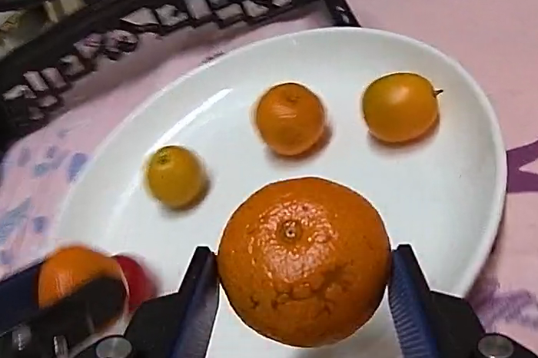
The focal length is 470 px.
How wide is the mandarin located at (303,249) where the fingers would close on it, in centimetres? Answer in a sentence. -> A gripper closing on the mandarin located at (303,249) needs an opening of about 4.2cm.
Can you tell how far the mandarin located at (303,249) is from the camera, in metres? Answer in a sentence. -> The mandarin located at (303,249) lies at roughly 0.106m from the camera.
